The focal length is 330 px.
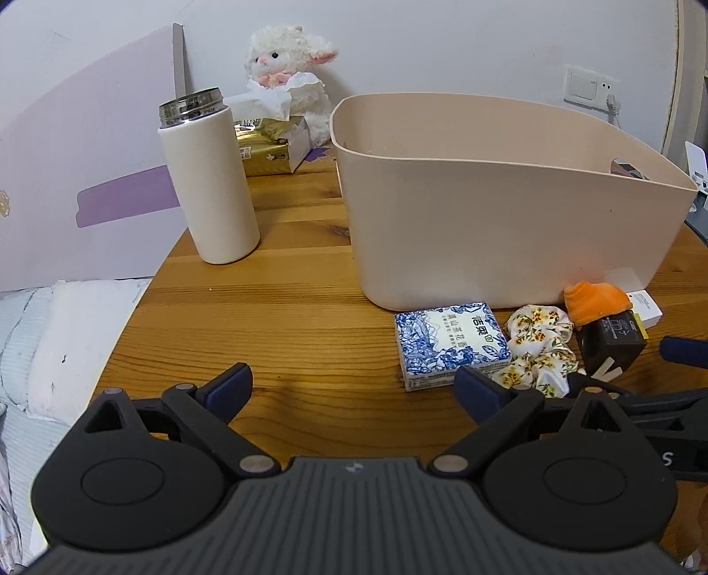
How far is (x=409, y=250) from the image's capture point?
173 mm

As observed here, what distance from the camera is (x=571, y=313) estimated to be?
180 mm

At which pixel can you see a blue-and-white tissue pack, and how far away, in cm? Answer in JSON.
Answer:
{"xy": [449, 343], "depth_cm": 17.5}

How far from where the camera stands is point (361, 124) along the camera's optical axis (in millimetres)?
282

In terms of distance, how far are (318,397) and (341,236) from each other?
0.520ft

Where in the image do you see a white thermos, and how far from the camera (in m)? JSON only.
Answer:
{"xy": [208, 177], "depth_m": 0.223}

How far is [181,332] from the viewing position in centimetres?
22.1

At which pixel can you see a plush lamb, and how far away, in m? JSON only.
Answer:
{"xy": [288, 67], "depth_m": 0.413}

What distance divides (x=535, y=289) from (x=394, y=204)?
0.111 m

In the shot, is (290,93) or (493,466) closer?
(493,466)

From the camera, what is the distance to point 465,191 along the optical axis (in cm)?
14.3

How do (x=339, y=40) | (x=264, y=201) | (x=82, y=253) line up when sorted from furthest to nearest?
(x=82, y=253) → (x=339, y=40) → (x=264, y=201)

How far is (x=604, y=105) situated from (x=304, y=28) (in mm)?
641

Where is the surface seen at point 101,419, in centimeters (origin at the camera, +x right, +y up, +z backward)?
(-7.4, -3.8, -6.9)

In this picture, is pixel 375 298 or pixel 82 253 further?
pixel 82 253

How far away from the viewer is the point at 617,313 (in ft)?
0.517

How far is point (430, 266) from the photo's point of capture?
18.1 centimetres

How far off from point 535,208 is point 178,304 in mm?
261

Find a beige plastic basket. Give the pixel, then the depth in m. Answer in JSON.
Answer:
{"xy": [500, 230], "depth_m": 0.158}

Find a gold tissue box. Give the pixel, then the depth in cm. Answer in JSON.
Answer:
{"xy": [270, 146], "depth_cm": 39.1}

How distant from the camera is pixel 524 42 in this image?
1.434ft

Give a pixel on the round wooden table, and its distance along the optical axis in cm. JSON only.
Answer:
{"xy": [288, 319], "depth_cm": 22.6}

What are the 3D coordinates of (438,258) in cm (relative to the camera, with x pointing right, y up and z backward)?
(4.5, 1.6, -17.6)
